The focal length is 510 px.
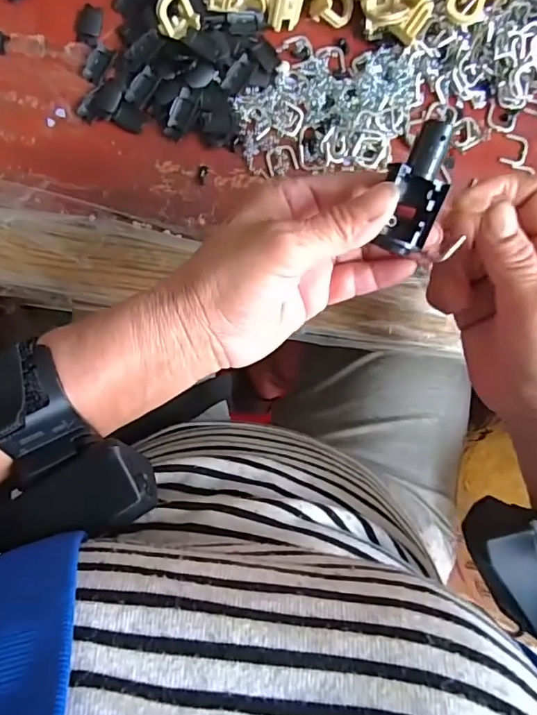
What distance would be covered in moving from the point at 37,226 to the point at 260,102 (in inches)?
6.18

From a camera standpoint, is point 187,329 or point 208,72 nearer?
point 187,329

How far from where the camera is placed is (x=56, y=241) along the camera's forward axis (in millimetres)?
290

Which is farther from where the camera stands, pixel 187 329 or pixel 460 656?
pixel 187 329

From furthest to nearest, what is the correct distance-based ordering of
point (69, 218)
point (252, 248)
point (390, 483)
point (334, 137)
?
1. point (390, 483)
2. point (334, 137)
3. point (69, 218)
4. point (252, 248)

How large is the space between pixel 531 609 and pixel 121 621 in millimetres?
209

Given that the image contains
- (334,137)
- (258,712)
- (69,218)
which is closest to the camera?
(258,712)

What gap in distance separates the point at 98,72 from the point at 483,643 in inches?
13.65

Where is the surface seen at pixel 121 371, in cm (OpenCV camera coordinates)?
(-6.2, 0.6, 21.2)

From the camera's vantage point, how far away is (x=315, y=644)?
0.524 feet

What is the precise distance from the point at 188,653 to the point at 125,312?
128mm

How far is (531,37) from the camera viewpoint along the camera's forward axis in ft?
1.12

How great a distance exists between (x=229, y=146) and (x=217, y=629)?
27.0 cm

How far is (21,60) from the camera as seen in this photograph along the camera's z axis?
0.993ft

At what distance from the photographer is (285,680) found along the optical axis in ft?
0.50

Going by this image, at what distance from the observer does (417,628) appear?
17.1cm

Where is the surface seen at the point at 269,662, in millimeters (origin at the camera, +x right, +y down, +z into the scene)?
(0, 90, 155)

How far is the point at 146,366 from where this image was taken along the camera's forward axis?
0.22m

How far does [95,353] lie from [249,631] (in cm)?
11.8

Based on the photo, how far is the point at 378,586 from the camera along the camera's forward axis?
18.5cm

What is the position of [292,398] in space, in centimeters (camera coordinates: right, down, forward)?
(2.0, 3.8, 48.0)

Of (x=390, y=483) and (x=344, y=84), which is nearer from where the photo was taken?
(x=344, y=84)

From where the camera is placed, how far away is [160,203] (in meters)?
0.32
